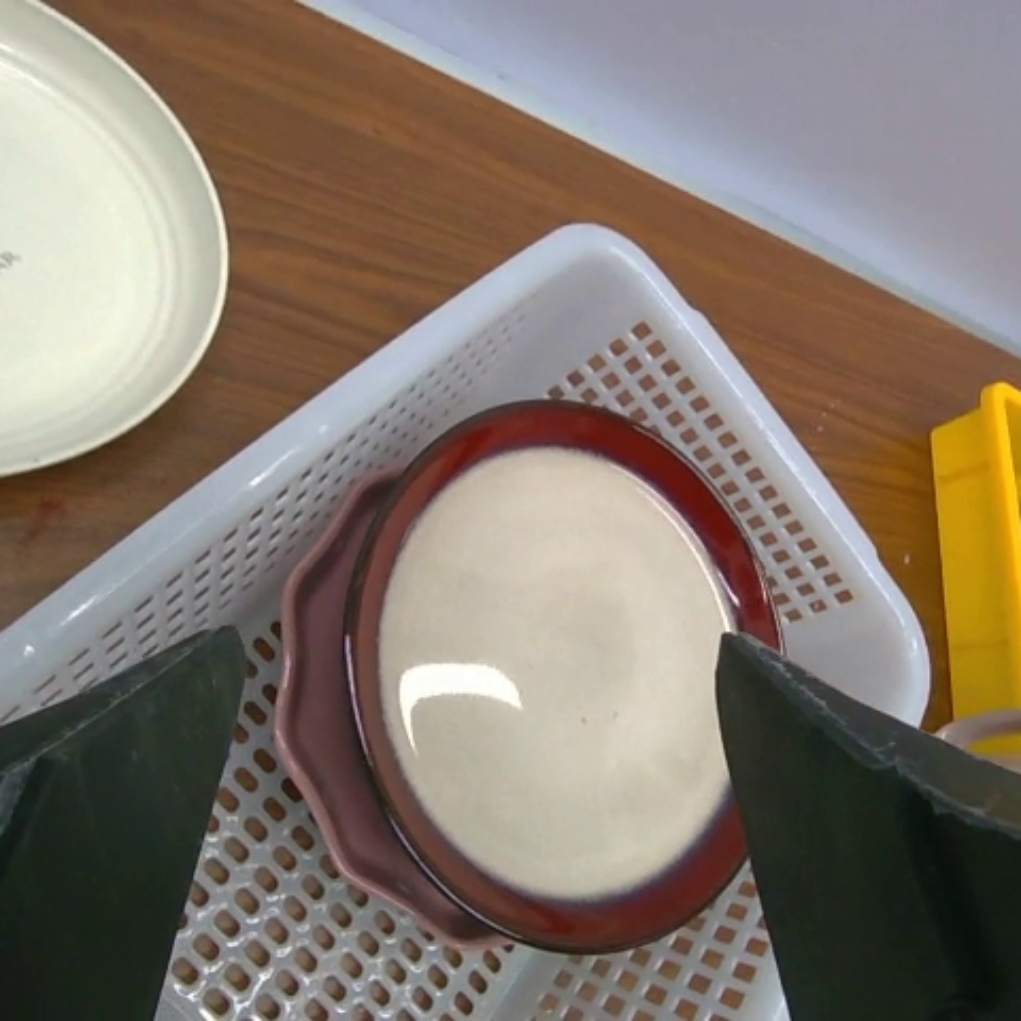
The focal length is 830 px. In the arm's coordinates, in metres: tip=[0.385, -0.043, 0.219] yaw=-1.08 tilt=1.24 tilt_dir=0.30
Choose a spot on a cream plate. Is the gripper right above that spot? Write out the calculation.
Cream plate: at (28, 264)
Going straight down, the gripper lands at: (269, 729)
Offset right in the picture ≈ -0.099 m
Offset up in the picture ≈ 0.167 m
Picture right, in the arm's axes = (cos(yaw), sin(yaw)) = (cos(-1.08), sin(-1.08)) = (0.471, -0.882)
Picture up, in the arm's axes = (-sin(yaw), cos(yaw)) = (0.882, 0.471)
Move = offset right × picture right + offset up × picture up = -0.099 × (0.471, -0.882) + 0.167 × (0.882, 0.471) = (0.101, 0.166) m
New position = tip + move = (0.385, -0.043) + (0.101, 0.166) = (0.486, 0.123) m
Distance to move = √(0.101² + 0.166²) = 0.194 m
Lined up (within 0.02 m)? 0.194 ≥ 0.02, so no
